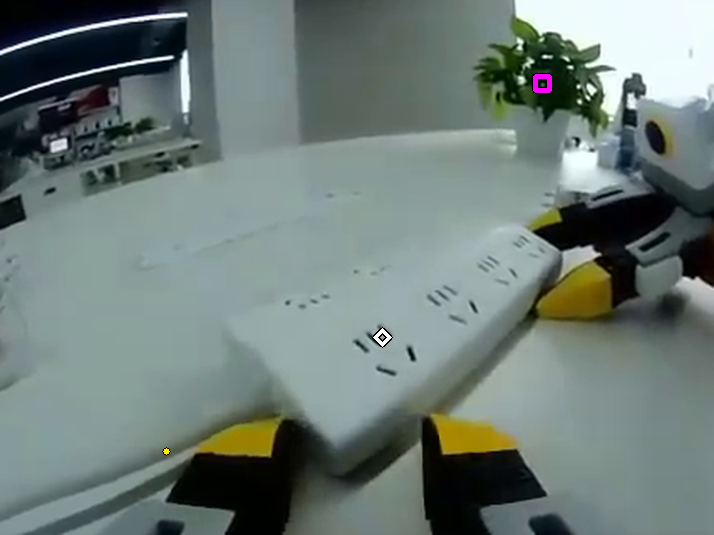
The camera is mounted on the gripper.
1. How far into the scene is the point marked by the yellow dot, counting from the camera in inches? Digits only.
4.2
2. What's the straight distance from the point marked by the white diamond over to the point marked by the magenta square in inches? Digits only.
33.4
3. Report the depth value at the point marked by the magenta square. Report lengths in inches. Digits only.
27.0
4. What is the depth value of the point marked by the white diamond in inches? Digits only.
5.1
